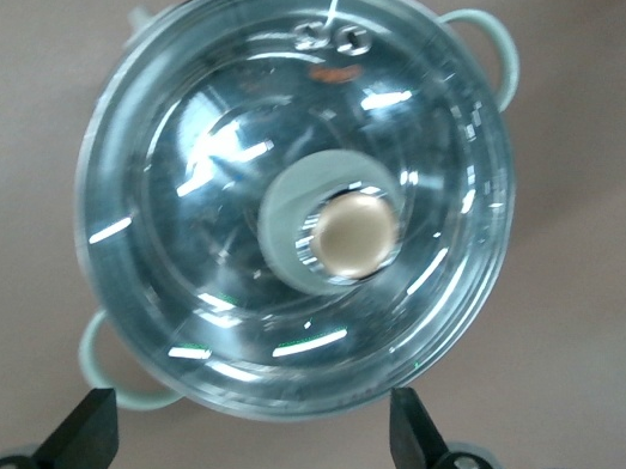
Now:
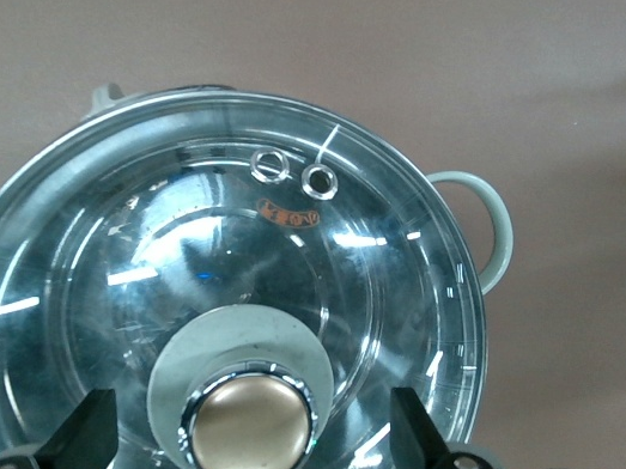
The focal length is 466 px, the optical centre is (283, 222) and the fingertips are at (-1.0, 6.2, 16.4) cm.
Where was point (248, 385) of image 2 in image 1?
[343, 203]
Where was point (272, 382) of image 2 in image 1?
[359, 197]
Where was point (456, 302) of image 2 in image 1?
[478, 124]
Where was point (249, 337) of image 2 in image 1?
[331, 175]
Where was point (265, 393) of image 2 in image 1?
[356, 205]
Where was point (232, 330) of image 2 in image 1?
[316, 173]
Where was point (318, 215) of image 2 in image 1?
[360, 68]
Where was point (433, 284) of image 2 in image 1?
[458, 110]
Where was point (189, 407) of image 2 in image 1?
[302, 235]
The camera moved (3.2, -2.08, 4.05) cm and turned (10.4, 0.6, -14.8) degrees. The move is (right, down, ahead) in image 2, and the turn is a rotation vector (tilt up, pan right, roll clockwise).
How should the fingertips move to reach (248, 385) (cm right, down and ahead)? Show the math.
Same point in image 1: (343, 203)
Lens distortion: small
With the camera's turn undone = (343, 203) rotated by (-10.4, -0.6, 14.8) degrees = (331, 303)
Shift in x = 331 - 248 = 83 px
Pixels from centre = 331 - 283 = 48 px
Depth = (focal length * move right - pixels from centre * move ahead) / shift = (466 * 3.2 - 48 * 4.05) / 83 = (1491.2 - 194.4) / 83 = 1296.8 / 83 = 15.6 cm
Right of the camera = (x - centre x) * depth / focal length = (248 - 283) * 15.6 / 466 = -1.2 cm
Down from the camera = (y - centre y) * depth / focal length = (385 - 222) * 15.6 / 466 = 5.5 cm
From the fingertips = (right, down, depth) - fingertips = (-1.2, 5.5, 15.6) - (-1.0, 6.2, 16.4) = (-0.2, -0.7, -0.8) cm
If I closed now, would that point be between the fingertips? yes
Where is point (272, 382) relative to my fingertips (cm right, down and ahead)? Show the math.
Same point in image 1: (359, 197)
Lens distortion: small
With the camera's turn undone = (359, 197) rotated by (-10.4, -0.6, 14.8) degrees = (348, 301)
Shift in y = 301 - 382 = -81 px
Pixels from centre = 301 - 222 = 79 px
Depth = (focal length * move down - pixels from centre * move ahead) / shift = (466 * (-2.08) - 79 * 4.05) / (-81) = (-969.28 - 319.95) / (-81) = -1289.23 / (-81) = 15.9 cm
Right of the camera = (x - centre x) * depth / focal length = (272 - 283) * 15.9 / 466 = -0.4 cm
Down from the camera = (y - centre y) * depth / focal length = (382 - 222) * 15.9 / 466 = 5.5 cm
From the fingertips = (right, down, depth) - fingertips = (-0.4, 5.5, 15.9) - (-1.0, 6.2, 16.4) = (0.6, -0.7, -0.5) cm
If I closed now, would that point be between the fingertips? yes
